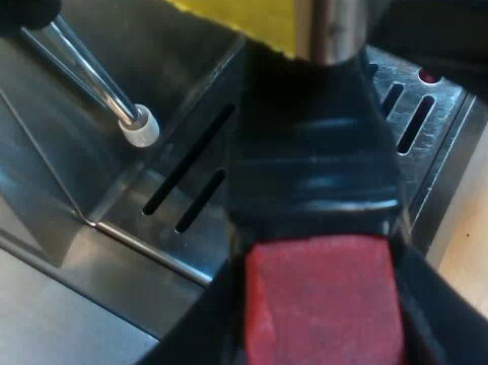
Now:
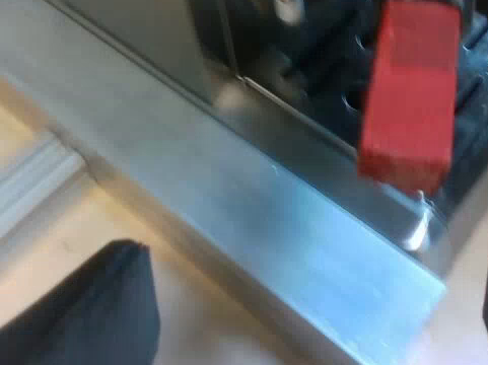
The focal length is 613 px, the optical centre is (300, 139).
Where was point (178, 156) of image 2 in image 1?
[13, 347]
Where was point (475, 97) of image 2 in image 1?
hidden
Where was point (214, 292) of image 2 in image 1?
out of view
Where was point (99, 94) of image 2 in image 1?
out of view
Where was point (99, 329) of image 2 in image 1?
on the gripper
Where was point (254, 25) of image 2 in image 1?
[95, 155]
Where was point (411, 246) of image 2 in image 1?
out of view
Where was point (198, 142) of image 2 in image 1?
[40, 321]
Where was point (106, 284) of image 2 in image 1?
on the gripper
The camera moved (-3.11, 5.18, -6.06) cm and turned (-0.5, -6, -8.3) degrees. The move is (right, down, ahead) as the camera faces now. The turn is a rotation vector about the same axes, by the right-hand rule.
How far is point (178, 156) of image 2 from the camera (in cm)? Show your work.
Same point in image 1: (13, 347)
Lens distortion: small
Without the rotation = (13, 347) rotated by (0.5, 6, 8.3) degrees = (63, 295)
Shift in y = 295 − 156 = 139 px
Pixels from centre = 295 − 139 = 156 px
Depth = (focal length × move down − pixels from centre × move ahead) ÷ shift = (613 × 5.18 − 156 × (-6.06)) ÷ 139 = (3175.34 − (-945.36)) ÷ 139 = 4120.7 ÷ 139 = 29.6 cm
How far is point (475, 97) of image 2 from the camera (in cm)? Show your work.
Same point in image 1: hidden, so can't triangulate
Depth ≈ 31.1 cm
